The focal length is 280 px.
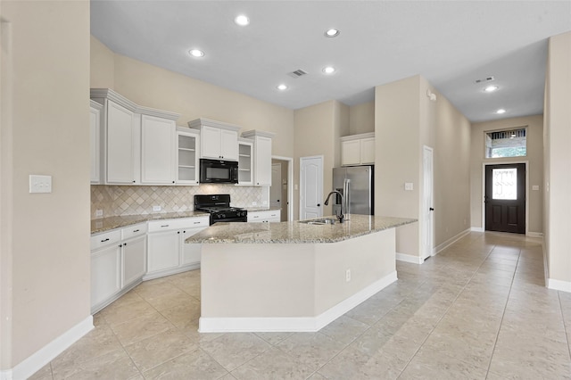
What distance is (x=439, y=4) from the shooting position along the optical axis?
2752 mm

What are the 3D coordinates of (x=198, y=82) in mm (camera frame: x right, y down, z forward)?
(-1461, -1806, 4695)

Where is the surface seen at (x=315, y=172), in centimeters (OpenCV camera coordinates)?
(64, -37, 602)

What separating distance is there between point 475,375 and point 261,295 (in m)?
1.58

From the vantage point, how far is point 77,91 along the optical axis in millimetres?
2250

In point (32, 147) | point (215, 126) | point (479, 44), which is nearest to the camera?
point (32, 147)

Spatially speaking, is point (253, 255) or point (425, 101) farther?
point (425, 101)

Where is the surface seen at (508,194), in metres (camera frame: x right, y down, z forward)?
(6.04, 0.13, 7.55)

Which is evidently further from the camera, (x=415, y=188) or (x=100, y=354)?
(x=415, y=188)

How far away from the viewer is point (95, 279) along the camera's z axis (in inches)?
104

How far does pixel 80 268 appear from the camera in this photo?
227 centimetres

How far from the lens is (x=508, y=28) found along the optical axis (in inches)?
125

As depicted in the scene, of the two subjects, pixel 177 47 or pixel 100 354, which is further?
pixel 177 47

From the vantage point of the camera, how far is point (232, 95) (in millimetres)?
5211

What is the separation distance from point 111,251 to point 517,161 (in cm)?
911

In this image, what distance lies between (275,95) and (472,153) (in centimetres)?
609

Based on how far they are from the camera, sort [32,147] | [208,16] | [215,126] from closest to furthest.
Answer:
1. [32,147]
2. [208,16]
3. [215,126]

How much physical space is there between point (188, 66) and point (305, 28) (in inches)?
76.7

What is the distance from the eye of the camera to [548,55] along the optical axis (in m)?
3.64

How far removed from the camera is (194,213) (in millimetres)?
4117

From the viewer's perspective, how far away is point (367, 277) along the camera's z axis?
309 cm

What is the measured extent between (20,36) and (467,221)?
8.72 metres

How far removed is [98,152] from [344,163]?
4.28 meters
